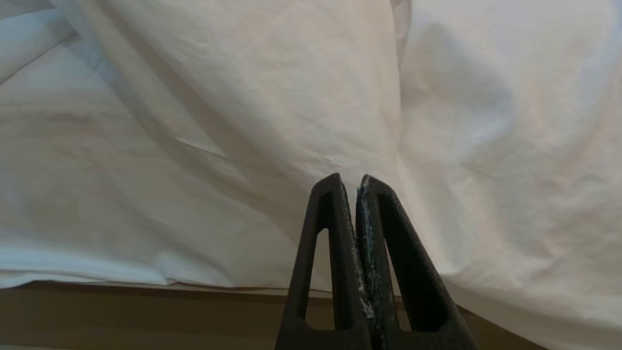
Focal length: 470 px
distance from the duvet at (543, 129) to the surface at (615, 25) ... 0.111m.
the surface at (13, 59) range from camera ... 0.449m.
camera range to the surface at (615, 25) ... 0.363m.
